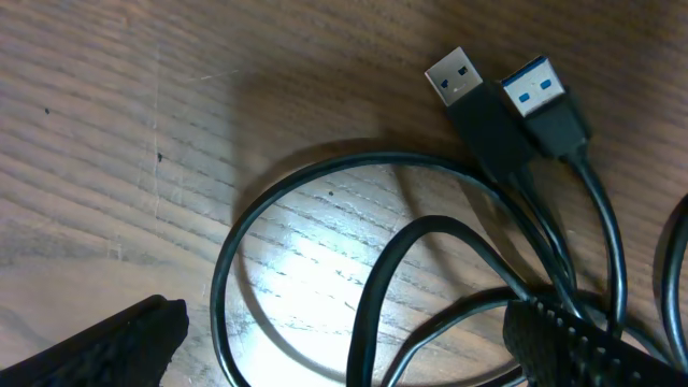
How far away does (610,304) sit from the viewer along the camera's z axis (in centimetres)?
12.5

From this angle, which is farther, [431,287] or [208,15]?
[431,287]

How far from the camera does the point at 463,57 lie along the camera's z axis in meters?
0.10

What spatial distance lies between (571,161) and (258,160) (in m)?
0.10

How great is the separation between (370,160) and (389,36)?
37mm

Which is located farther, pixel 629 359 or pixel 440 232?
pixel 440 232

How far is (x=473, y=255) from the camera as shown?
0.12 meters

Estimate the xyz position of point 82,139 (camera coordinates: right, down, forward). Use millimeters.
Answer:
(-88, -18, 115)

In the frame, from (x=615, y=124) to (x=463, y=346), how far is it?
9.4 cm

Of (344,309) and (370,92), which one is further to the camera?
(344,309)

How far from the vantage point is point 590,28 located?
10.0cm

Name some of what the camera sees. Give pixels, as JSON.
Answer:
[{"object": "black cables", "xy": [355, 160]}]

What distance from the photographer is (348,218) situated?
12.0cm

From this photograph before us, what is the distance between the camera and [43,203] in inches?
4.83

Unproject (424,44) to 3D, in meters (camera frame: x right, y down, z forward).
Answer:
(0.023, -0.044, 0.103)

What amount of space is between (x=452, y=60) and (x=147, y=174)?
106 millimetres

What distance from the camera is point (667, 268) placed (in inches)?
4.76

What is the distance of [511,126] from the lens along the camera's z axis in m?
0.10
